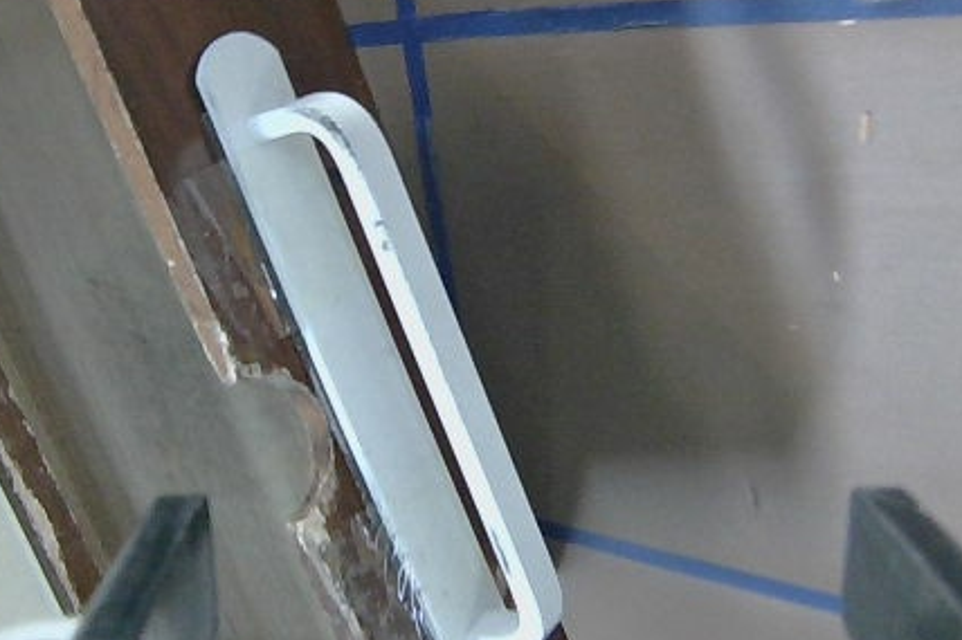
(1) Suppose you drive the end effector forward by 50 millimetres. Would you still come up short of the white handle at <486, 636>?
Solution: yes
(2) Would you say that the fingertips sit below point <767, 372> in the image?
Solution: yes
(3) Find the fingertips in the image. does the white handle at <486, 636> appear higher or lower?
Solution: lower
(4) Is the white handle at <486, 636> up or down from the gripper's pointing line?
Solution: down
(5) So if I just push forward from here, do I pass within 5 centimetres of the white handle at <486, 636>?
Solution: no
